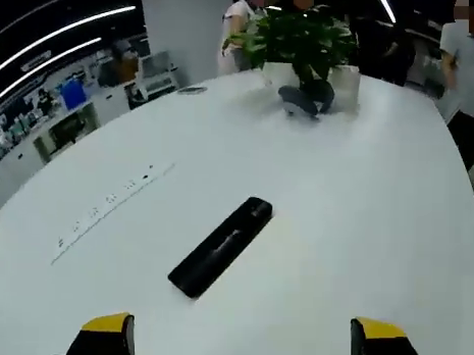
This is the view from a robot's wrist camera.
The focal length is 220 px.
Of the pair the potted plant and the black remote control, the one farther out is the potted plant.
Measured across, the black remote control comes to 0.041 metres.
